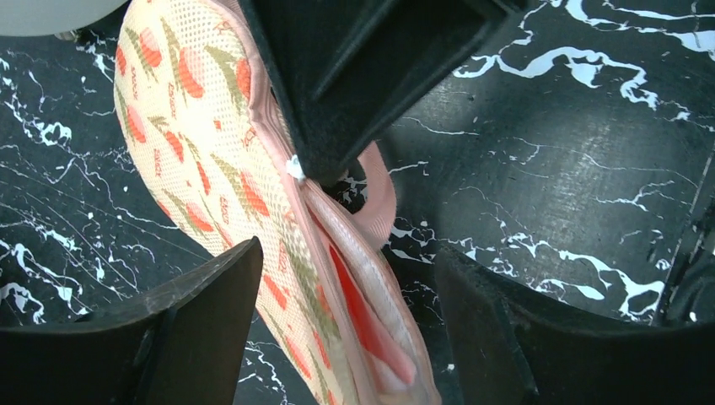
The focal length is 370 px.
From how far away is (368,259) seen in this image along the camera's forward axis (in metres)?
0.13

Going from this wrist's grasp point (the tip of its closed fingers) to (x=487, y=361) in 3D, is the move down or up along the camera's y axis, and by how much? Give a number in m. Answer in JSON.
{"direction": "down", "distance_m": 0.020}

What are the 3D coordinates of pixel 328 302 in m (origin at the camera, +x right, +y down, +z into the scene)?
(-0.007, 0.031, 0.118)

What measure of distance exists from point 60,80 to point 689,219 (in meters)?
0.54

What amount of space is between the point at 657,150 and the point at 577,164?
0.144ft

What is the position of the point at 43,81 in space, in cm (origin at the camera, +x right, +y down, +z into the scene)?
(-31.8, -12.9, 37.2)

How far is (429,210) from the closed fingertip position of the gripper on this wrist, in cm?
12.0

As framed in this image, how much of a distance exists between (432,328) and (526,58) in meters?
0.19

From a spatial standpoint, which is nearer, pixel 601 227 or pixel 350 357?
pixel 350 357

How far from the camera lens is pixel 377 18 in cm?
8.7

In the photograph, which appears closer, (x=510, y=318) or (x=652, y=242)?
(x=510, y=318)

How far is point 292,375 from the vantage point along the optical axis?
277 millimetres

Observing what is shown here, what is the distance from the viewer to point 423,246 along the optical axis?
254 mm

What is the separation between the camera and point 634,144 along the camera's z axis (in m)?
0.22

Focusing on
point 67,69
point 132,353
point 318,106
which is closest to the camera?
point 132,353

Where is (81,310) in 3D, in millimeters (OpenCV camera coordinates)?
(-255, 99, 340)

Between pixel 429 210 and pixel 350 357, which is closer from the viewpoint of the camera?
pixel 350 357

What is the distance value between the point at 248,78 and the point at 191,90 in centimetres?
4.9

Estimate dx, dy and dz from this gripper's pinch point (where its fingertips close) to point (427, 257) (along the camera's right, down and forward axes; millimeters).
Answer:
(55, 17, 104)

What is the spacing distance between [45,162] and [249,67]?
1.070 feet

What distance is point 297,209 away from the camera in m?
0.13

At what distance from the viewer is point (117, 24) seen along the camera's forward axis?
345 mm

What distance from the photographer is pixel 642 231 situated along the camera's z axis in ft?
0.71

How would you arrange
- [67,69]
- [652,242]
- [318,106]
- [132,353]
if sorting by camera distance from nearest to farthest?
[132,353] → [318,106] → [652,242] → [67,69]

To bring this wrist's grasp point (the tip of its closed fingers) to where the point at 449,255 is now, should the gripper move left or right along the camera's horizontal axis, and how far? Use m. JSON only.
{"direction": "right", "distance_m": 0.036}

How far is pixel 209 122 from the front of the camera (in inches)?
7.67

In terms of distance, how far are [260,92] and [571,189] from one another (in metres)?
0.20
